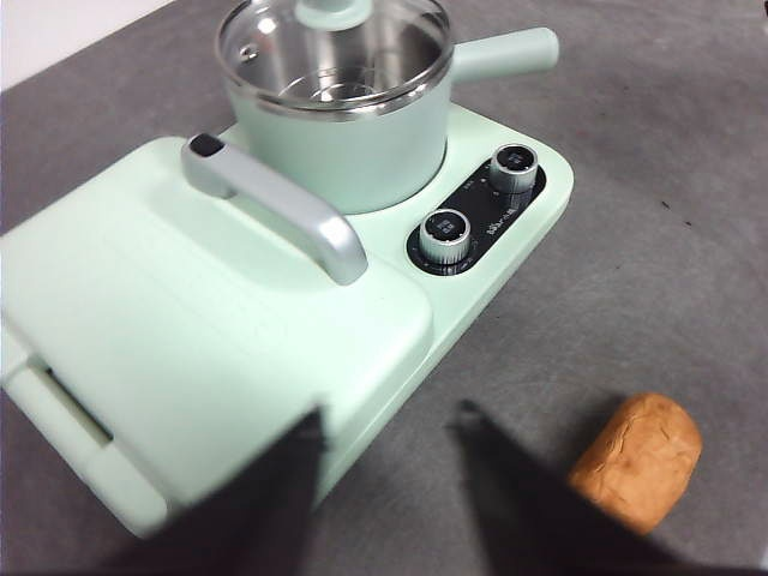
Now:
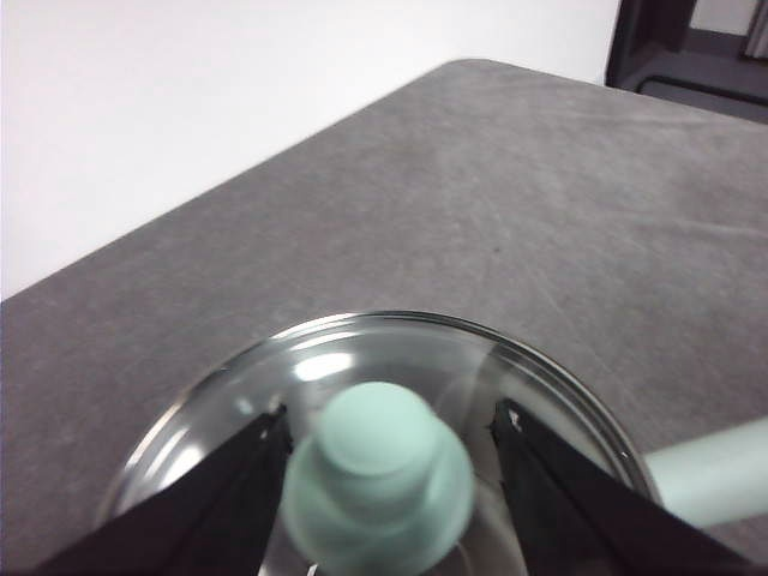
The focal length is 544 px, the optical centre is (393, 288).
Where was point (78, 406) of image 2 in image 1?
[155, 101]
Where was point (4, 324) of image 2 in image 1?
[89, 62]
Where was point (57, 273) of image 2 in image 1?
[117, 32]
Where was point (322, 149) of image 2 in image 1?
out of view
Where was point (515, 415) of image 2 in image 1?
on the gripper
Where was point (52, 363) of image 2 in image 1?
[130, 81]
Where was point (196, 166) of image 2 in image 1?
out of view
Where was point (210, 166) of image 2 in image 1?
out of view
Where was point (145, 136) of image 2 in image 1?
out of view
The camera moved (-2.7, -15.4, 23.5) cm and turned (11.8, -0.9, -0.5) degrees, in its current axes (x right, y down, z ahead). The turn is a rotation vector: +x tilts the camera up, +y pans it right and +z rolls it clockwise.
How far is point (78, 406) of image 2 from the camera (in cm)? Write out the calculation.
In image 1: (155, 101)
Lens distortion: small
Corrected for the turn = (155, 101) rotated by (-11.8, 0.9, 0.5) degrees = (177, 218)
Disparity in y = 218 - 406 = -188 px
Pixels from centre = 218 - 288 = -70 px
Depth = (focal length * move down - pixels from centre * move ahead) / disparity = (544 * (-15.4) - (-70) * 23.5) / (-188) = (-8377.6 - (-1645)) / (-188) = -6732.6 / (-188) = 35.8 cm
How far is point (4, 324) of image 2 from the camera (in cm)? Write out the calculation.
In image 1: (89, 62)
Lens distortion: small
Corrected for the turn = (89, 62) rotated by (-11.8, 0.9, 0.5) degrees = (119, 184)
Disparity in y = 184 - 324 = -140 px
Pixels from centre = 184 - 288 = -104 px
Depth = (focal length * move down - pixels from centre * move ahead) / disparity = (544 * (-15.4) - (-104) * 23.5) / (-140) = (-8377.6 - (-2444)) / (-140) = -5933.6 / (-140) = 42.4 cm
